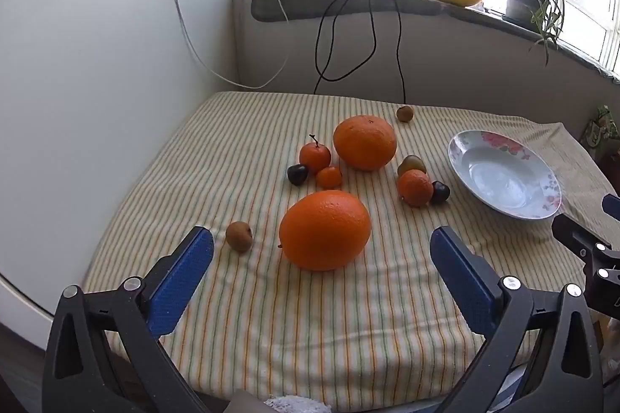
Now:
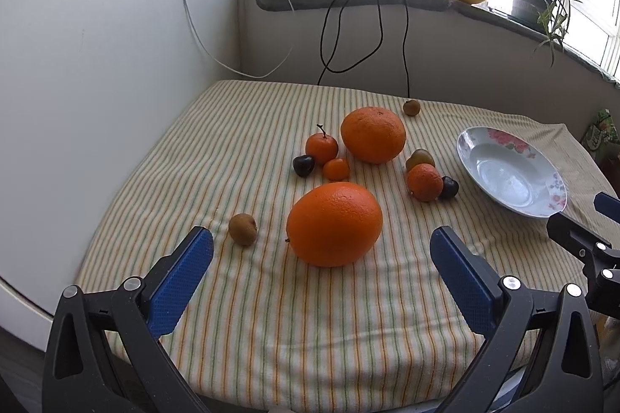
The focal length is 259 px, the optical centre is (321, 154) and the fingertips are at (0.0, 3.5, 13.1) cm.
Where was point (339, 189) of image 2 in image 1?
[328, 196]
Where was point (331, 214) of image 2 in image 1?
[320, 221]
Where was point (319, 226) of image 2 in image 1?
[310, 232]
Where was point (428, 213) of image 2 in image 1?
[418, 218]
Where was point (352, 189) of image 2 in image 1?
[340, 197]
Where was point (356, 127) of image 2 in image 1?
[347, 135]
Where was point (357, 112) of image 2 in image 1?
[348, 121]
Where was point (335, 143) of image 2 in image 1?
[328, 152]
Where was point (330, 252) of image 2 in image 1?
[320, 257]
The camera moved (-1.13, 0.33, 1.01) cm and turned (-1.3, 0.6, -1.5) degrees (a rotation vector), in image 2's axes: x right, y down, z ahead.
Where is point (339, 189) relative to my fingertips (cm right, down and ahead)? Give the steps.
Match in image 1: (328, 196)
Lens distortion: small
Without the rotation = (328, 196) rotated by (1.3, -0.6, 1.5) degrees = (324, 190)
Parallax in x = 324 − 339 = -15 px
Pixels from centre = 324 − 321 = 3 px
Depth = (focal length × move right − pixels from centre × move ahead) ÷ parallax = (259 × (-1.13) − 3 × 1.01) ÷ (-15) = (-292.67 − 3.03) ÷ (-15) = -295.7 ÷ (-15) = 19.7 cm
Right of the camera = (x − centre x) × depth ÷ focal length = (339 − 321) × 19.7 ÷ 259 = 1.4 cm
Down from the camera = (y − centre y) × depth ÷ focal length = (189 − 154) × 19.7 ÷ 259 = 2.7 cm
Offset = (right, down, depth) − fingertips = (1.4, 2.7, 19.7) − (0.0, 3.5, 13.1) = (1.4, -0.8, 6.6) cm
Would closing now pinch that exact spot? no
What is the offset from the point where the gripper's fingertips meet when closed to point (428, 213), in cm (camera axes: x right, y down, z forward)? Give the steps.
Match in image 1: (418, 218)
Lens distortion: too large to triangulate
Depth by eye ≈ 23.8 cm
Right of the camera ≈ 10.6 cm
Down from the camera ≈ 6.0 cm
Offset = (right, down, depth) − fingertips = (10.6, 6.0, 23.8) − (0.0, 3.5, 13.1) = (10.6, 2.5, 10.7) cm
Would closing now pinch that exact spot? no
